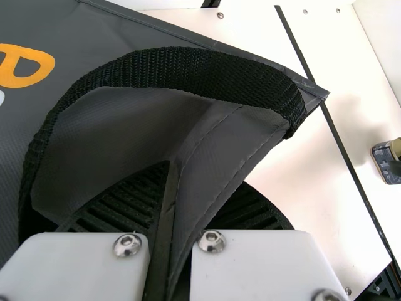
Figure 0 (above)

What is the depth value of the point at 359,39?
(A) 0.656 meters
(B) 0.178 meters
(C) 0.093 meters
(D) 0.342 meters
A
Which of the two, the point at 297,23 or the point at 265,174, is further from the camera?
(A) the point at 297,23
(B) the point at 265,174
A
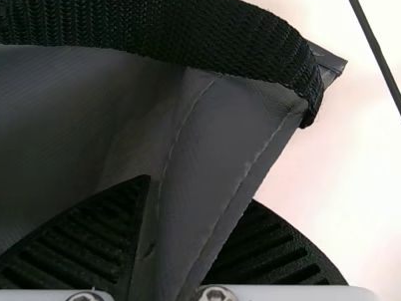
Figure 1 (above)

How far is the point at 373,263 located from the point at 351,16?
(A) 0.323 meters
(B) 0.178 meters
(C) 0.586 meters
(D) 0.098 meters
A
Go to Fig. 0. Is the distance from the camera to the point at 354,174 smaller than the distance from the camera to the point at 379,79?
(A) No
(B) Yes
B
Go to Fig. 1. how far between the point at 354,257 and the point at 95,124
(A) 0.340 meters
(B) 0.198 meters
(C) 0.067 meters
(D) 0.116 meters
A
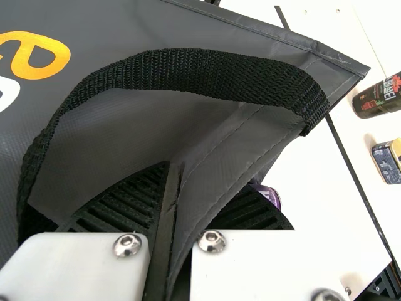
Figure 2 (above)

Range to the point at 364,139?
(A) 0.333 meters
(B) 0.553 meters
B
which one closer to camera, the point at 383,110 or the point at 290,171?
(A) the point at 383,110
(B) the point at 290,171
B
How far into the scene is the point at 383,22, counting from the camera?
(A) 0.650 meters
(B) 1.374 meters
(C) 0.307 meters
A
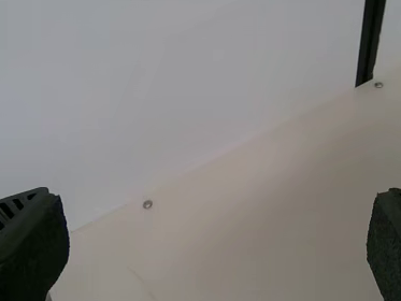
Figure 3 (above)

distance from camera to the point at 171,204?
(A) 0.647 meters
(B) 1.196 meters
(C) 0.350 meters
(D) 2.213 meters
A
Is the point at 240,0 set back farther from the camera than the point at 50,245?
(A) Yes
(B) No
A
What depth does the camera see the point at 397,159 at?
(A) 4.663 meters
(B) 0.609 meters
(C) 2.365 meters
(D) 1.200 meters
B
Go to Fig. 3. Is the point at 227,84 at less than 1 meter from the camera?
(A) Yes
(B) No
A
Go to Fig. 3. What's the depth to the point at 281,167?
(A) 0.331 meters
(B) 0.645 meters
B
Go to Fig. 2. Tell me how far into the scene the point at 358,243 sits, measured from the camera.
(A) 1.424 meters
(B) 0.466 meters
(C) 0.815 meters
B
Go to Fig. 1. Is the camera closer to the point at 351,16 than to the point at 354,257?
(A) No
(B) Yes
A
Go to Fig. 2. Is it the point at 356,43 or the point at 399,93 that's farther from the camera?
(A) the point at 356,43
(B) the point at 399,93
A
